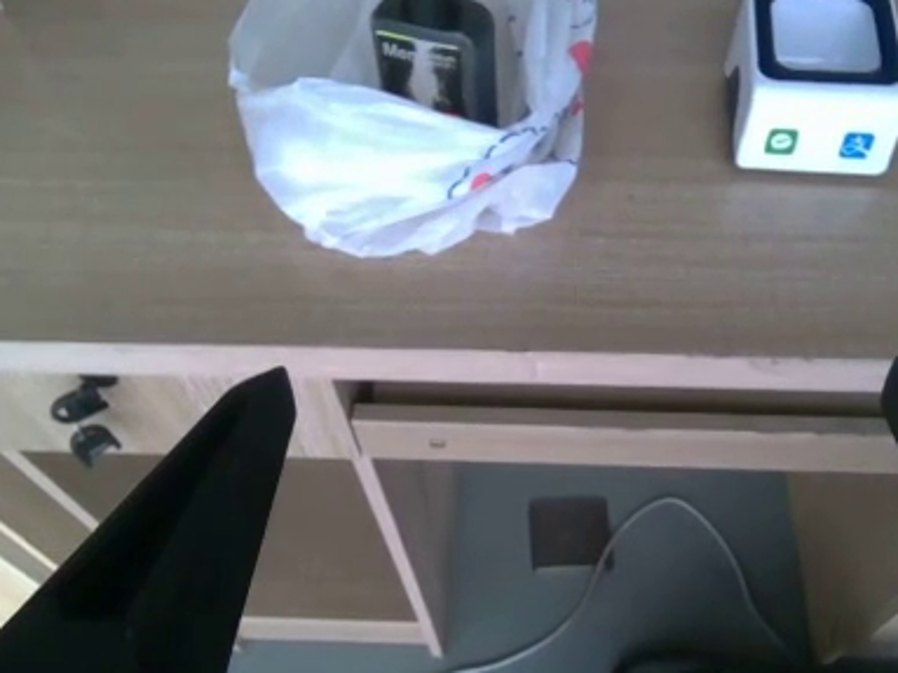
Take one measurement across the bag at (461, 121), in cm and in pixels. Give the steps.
True span: about 19.7 cm
Edges: (242, 121), (582, 121)
Span in the image = 582 - 242 = 340 px
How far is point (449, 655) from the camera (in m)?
1.019
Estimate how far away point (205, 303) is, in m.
0.429
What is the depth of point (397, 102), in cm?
39.2
